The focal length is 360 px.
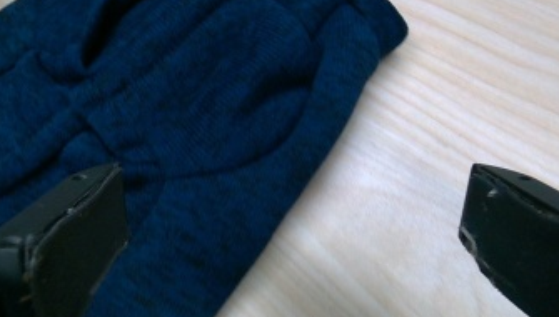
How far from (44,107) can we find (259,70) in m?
0.107

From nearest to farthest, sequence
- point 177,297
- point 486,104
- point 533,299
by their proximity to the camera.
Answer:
point 533,299, point 177,297, point 486,104

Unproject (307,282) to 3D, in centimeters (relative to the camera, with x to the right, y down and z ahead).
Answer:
(1.1, 4.8, 14.2)

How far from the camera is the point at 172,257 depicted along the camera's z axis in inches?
5.41

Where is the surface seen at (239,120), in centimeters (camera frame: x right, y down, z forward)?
(-1.7, -1.6, 15.5)

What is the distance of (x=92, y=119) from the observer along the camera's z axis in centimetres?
15.9

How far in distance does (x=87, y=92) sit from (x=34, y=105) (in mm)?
32

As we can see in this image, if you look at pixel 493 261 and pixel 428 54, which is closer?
pixel 493 261

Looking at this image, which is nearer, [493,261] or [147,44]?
[493,261]

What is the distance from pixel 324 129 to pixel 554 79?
0.109m

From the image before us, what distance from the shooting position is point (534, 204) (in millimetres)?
73

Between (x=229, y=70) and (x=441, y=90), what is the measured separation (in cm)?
9.8

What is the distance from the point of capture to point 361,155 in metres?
0.161

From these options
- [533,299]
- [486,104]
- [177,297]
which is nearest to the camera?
[533,299]

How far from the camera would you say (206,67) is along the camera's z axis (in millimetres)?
164

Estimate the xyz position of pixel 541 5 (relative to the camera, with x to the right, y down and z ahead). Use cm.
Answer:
(13.2, -7.7, 18.8)

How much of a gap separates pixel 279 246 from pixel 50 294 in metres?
0.097

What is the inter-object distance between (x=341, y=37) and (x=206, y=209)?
9.6cm

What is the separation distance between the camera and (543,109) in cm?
16.3

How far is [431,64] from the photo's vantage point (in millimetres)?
177

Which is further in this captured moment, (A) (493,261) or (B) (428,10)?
(B) (428,10)

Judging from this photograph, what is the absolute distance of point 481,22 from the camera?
0.186m

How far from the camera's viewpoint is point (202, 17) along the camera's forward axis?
0.172 m
